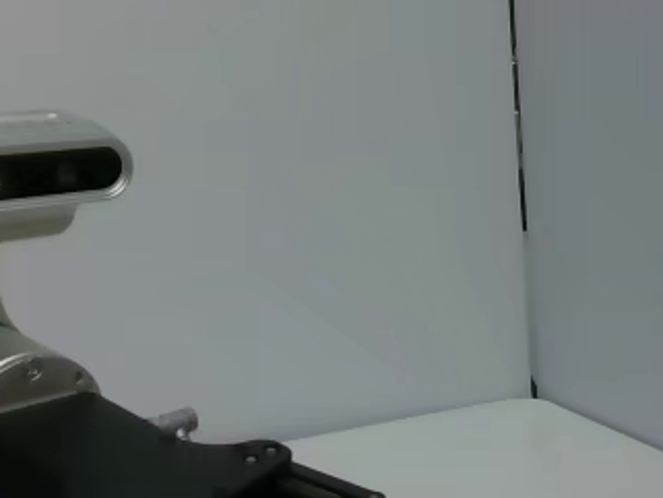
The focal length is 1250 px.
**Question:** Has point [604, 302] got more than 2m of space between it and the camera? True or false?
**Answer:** false

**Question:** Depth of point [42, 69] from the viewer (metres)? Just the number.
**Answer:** 0.846

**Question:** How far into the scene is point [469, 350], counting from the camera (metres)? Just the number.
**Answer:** 0.974

